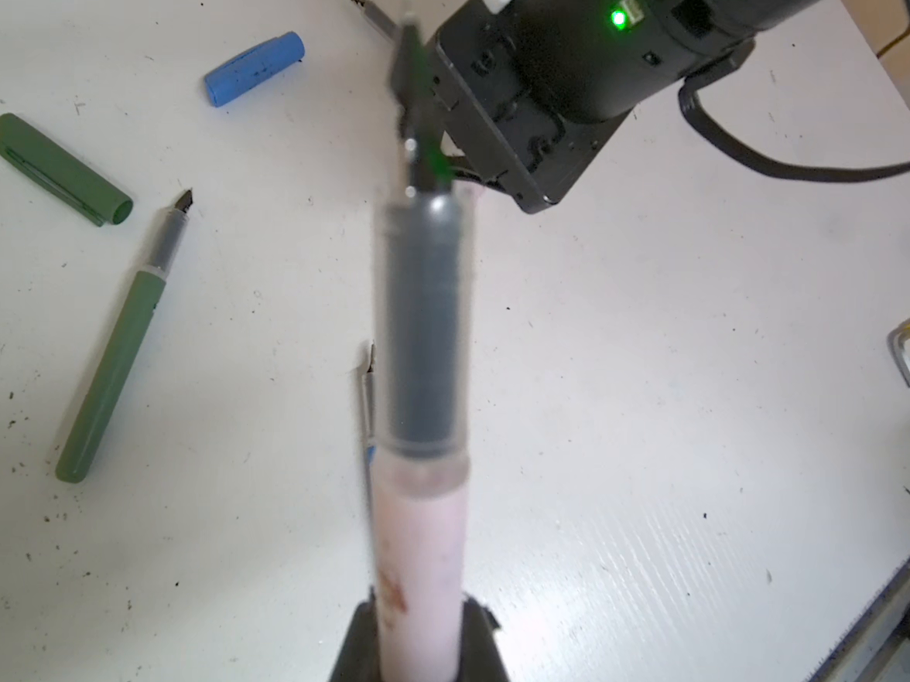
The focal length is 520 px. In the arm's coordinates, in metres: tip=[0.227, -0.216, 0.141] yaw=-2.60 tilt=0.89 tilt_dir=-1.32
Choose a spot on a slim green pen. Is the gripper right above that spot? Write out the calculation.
Slim green pen: at (150, 279)
Where the gripper would land: (305, 593)
Error right in the image: about -0.073 m
Error up in the image: about 0.113 m
Image right, in the arm's axes = (cos(yaw), sin(yaw)) = (cos(-2.60), sin(-2.60)) = (-0.857, -0.516)
Image up, in the arm's axes = (-sin(yaw), cos(yaw)) = (0.516, -0.857)
Move = error right * image right + error up * image up = -0.073 * (-0.857, -0.516) + 0.113 * (0.516, -0.857) = (0.121, -0.059) m
New position = tip + move = (0.227, -0.216) + (0.121, -0.059) = (0.348, -0.275) m
Length of the move = sqrt(0.121^2 + (-0.059)^2) = 0.135 m
Lined up (within 0.02 m)? 0.135 >= 0.02, so no
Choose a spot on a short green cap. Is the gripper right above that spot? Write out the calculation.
Short green cap: at (26, 148)
Where the gripper would land: (305, 593)
Error right in the image: about -0.127 m
Error up in the image: about 0.160 m
Image right, in the arm's axes = (cos(yaw), sin(yaw)) = (cos(-2.60), sin(-2.60)) = (-0.857, -0.516)
Image up, in the arm's axes = (-sin(yaw), cos(yaw)) = (0.516, -0.857)
Move = error right * image right + error up * image up = -0.127 * (-0.857, -0.516) + 0.160 * (0.516, -0.857) = (0.191, -0.072) m
New position = tip + move = (0.227, -0.216) + (0.191, -0.072) = (0.418, -0.288) m
Length of the move = sqrt(0.191^2 + (-0.072)^2) = 0.204 m
Lined up (within 0.02 m)? 0.204 >= 0.02, so no
